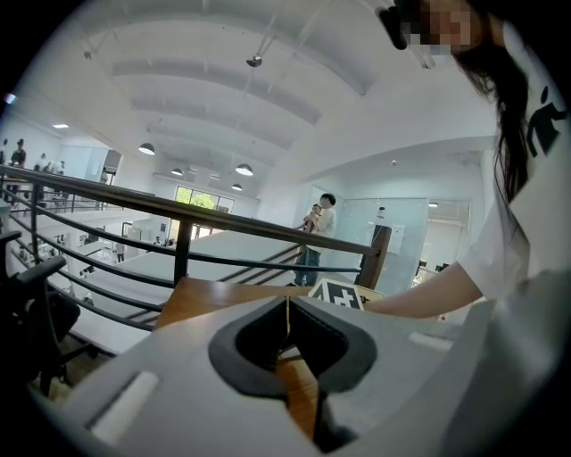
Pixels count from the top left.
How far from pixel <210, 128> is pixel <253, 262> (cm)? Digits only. 446.8
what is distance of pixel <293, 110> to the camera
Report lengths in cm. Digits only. 239.5
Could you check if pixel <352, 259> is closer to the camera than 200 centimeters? No.
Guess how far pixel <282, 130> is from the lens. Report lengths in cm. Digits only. 311.0
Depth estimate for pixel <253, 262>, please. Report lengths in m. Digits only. 0.715
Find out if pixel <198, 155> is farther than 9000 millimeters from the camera No.
